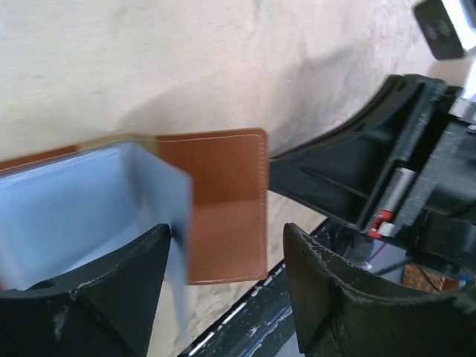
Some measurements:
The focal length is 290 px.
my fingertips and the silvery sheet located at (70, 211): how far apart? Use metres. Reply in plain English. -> Right now, the silvery sheet is 0.080 m from the gripper tips.
